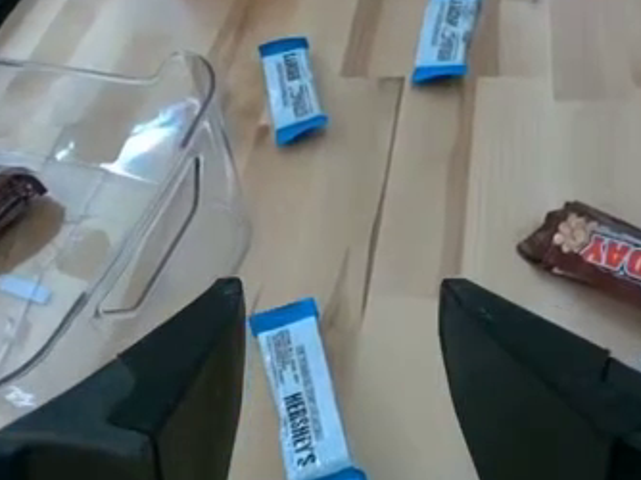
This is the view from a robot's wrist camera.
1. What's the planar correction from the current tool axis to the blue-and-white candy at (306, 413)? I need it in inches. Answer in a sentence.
The in-plane displacement from the gripper axis to the blue-and-white candy at (306, 413) amounts to 0.1 in to the left and 4.7 in down.
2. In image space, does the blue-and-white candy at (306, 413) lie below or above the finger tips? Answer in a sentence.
The blue-and-white candy at (306, 413) appears below the finger tips in the frame.
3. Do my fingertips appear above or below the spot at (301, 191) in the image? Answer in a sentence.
The fingertips appear below the spot at (301, 191) in the image.
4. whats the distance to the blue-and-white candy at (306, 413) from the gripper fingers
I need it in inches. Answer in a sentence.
The straight-line distance between the gripper tips and the blue-and-white candy at (306, 413) is 6.7 in.
